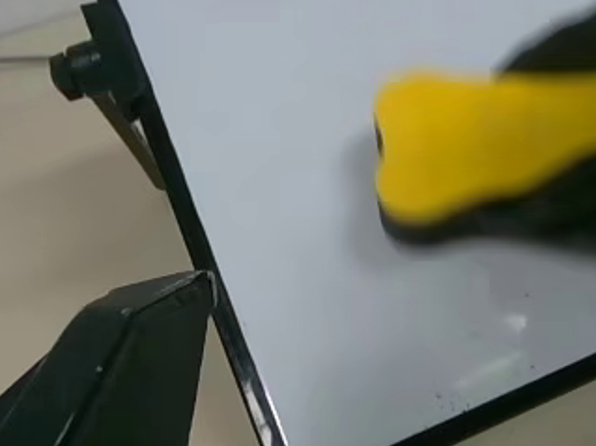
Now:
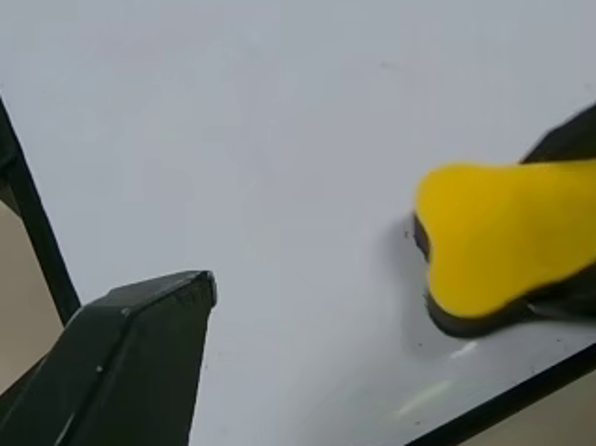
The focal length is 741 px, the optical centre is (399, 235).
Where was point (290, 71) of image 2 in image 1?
[408, 20]
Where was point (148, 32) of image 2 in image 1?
out of view
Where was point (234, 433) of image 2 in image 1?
[348, 365]
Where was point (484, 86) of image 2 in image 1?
out of view
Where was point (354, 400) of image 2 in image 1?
[464, 340]
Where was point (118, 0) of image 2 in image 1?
out of view
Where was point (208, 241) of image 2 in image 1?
[326, 181]
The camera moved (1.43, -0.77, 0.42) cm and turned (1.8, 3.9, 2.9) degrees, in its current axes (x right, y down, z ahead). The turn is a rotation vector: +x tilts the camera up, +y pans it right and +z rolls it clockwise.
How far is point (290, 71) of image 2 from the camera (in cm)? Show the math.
Same point in image 1: (408, 20)
Lens distortion: small
Corrected for the turn = (408, 20) rotated by (-1.8, -3.9, -2.9) degrees = (347, 46)
Parallax in x = 347 − 290 = 57 px
Pixels from centre = 347 − 399 = -52 px
Depth = (focal length × move right − pixels from centre × move ahead) ÷ parallax = (741 × 1.43 − (-52) × 0.42) ÷ 57 = (1059.63 − (-21.84)) ÷ 57 = 1081.47 ÷ 57 = 19.0 cm
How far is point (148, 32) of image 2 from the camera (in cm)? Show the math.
Same point in image 1: out of view, so can't triangulate
Depth by eye ≈ 18.9 cm
